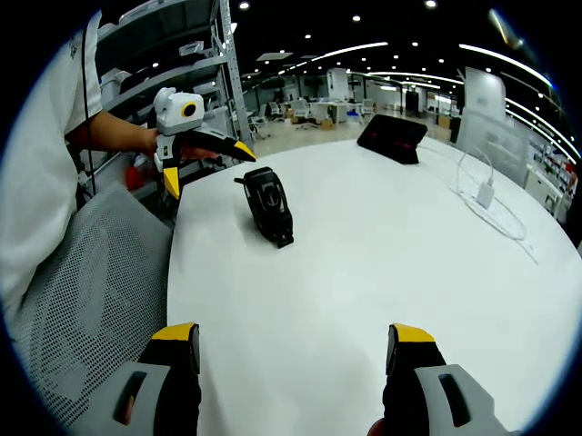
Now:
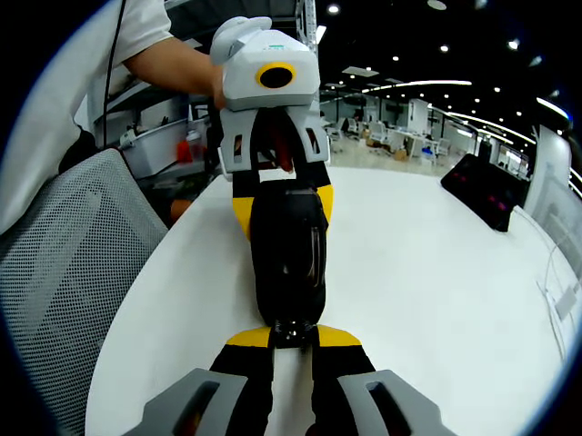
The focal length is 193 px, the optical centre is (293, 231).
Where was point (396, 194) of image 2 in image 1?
[321, 161]
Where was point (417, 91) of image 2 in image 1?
[334, 60]
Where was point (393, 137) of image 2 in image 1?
[316, 109]
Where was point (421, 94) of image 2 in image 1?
[338, 63]
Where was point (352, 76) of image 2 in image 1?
[266, 62]
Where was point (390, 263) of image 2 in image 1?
[323, 199]
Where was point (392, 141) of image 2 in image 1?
[316, 113]
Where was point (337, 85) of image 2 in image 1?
[253, 74]
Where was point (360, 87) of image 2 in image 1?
[276, 70]
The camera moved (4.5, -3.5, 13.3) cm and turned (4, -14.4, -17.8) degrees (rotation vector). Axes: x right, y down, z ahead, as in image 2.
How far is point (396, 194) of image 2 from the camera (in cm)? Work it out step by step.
Match in image 1: (321, 161)
Lens distortion: too large to triangulate
Estimated depth ≈ 32.0 cm
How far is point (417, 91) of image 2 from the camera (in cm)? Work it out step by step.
Match in image 1: (334, 60)
Lens distortion: too large to triangulate
Estimated depth ≈ 347.6 cm
